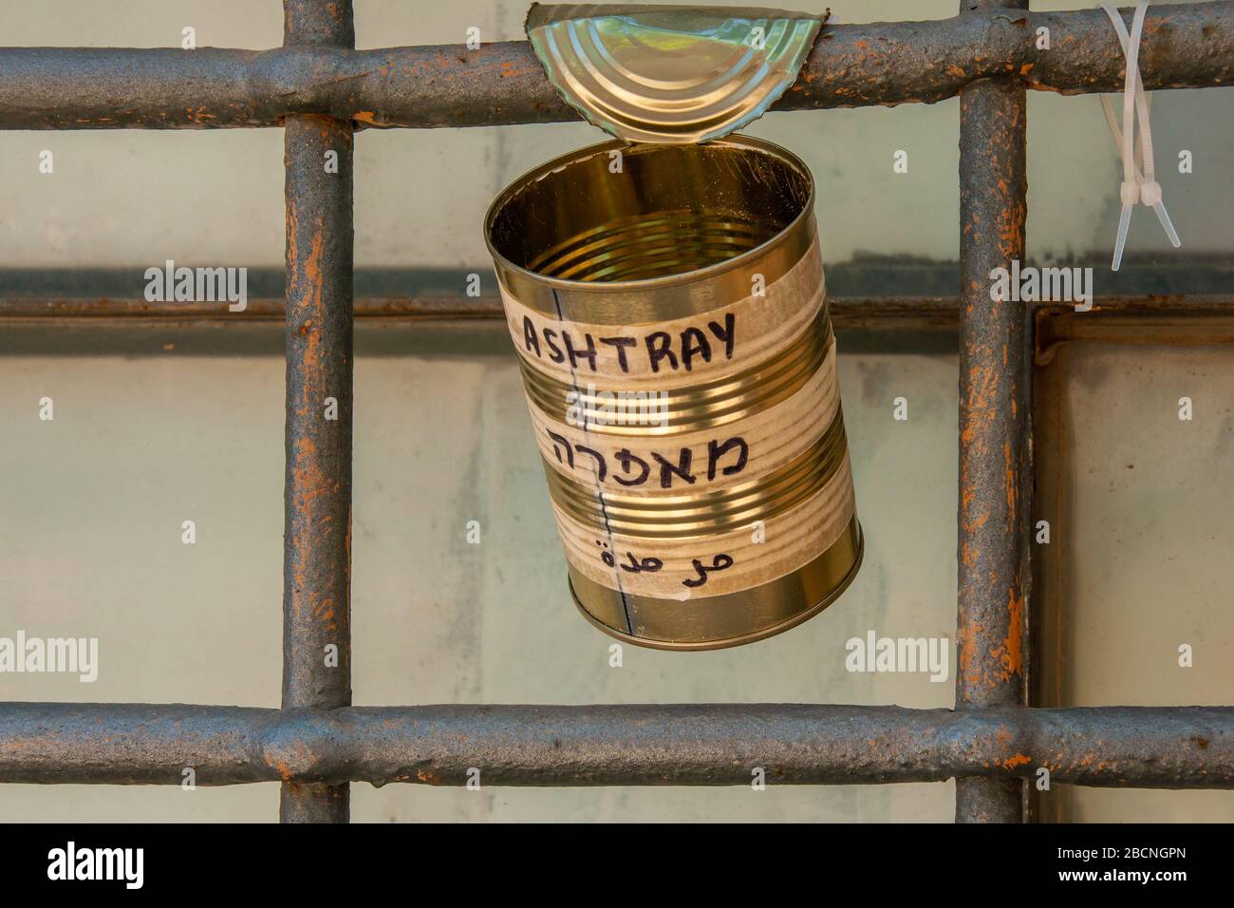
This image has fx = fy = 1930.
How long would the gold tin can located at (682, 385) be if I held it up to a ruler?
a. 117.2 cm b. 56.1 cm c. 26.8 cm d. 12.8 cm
d.
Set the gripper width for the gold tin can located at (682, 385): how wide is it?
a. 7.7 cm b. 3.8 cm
a.
